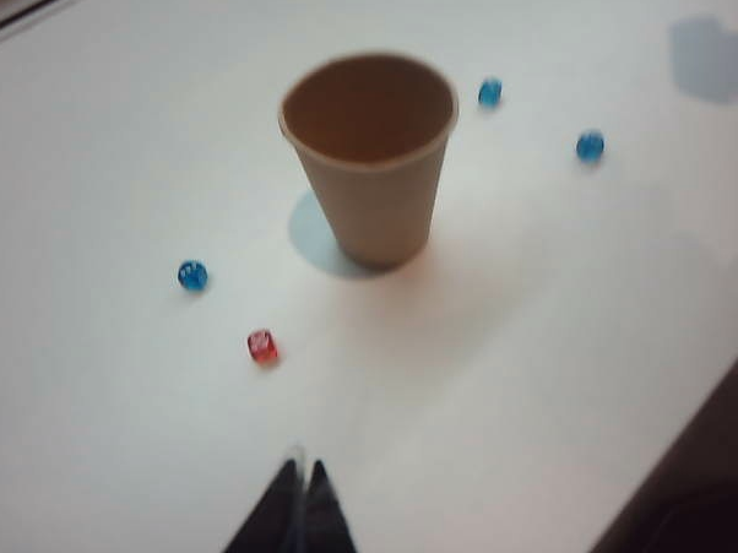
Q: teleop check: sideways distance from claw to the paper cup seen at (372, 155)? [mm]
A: 15 millimetres right
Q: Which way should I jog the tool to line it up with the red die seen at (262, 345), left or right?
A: left
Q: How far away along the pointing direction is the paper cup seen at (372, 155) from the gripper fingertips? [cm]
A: 22.0 centimetres
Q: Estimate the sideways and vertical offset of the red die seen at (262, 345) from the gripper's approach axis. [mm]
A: 37 millimetres left / 87 millimetres down
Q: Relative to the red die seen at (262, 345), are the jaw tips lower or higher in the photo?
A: lower
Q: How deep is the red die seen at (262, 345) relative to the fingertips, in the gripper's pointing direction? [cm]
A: 15.0 centimetres
